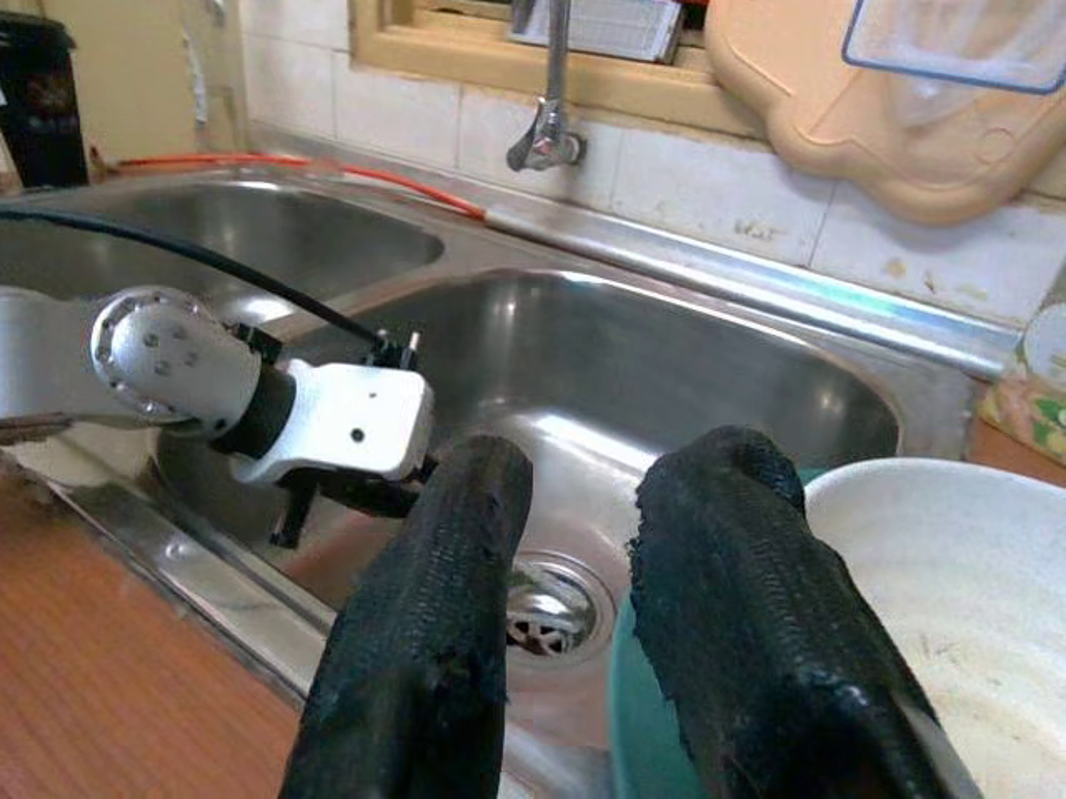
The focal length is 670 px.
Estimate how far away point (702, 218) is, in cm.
57.2
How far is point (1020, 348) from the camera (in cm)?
38.4
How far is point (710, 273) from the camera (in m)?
0.548
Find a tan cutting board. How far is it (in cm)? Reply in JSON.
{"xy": [945, 170], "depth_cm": 44.6}
